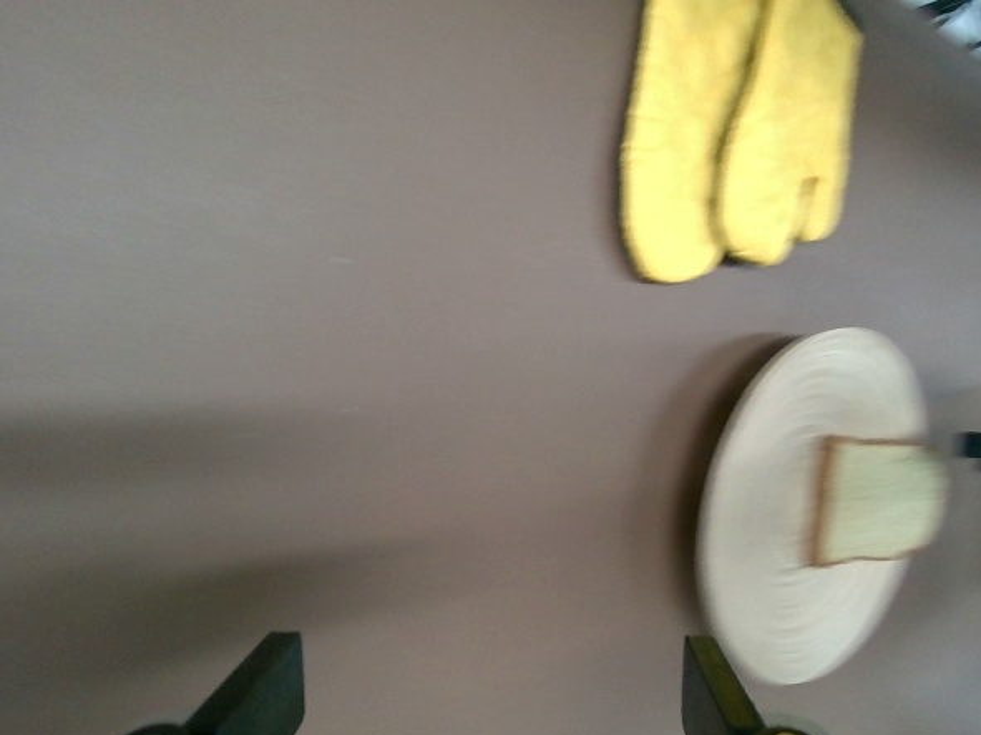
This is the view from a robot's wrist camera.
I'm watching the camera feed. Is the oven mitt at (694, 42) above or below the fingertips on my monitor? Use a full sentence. The oven mitt at (694, 42) appears above the fingertips in the picture.
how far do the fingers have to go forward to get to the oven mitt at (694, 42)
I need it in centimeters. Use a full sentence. To be level with the oven mitt at (694, 42), the gripper must still advance 26.9 centimeters.
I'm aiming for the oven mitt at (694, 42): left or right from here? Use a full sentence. The oven mitt at (694, 42) is positioned to the gripper's right.
